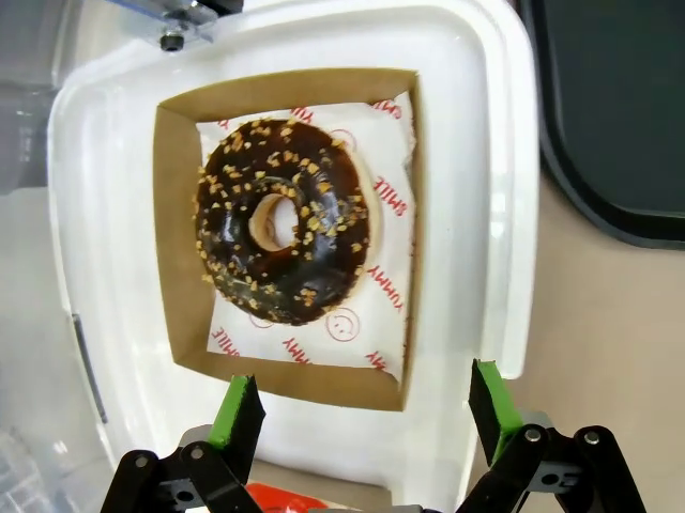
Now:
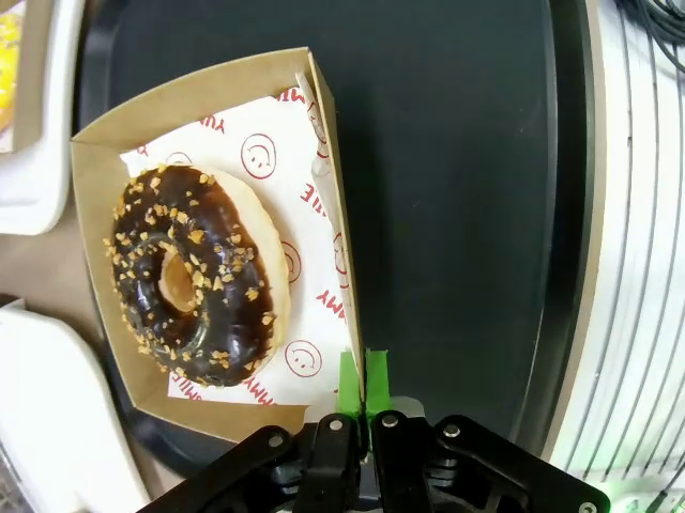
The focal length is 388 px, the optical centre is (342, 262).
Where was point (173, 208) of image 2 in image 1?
moved
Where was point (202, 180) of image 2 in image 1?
moved
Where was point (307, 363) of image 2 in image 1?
moved
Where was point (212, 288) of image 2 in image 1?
moved
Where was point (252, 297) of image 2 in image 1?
moved
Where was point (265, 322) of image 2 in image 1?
moved
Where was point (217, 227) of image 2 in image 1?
moved
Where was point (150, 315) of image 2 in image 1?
moved
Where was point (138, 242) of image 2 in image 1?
moved
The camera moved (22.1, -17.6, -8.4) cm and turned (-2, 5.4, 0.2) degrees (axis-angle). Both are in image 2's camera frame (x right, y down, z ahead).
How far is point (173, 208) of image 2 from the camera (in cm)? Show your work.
Same point in image 1: it moved, so can't triangulate
Depth by eye ≈ 12.2 cm
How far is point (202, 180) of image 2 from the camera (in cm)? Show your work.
Same point in image 1: it moved, so can't triangulate
Depth by eye ≈ 12.2 cm
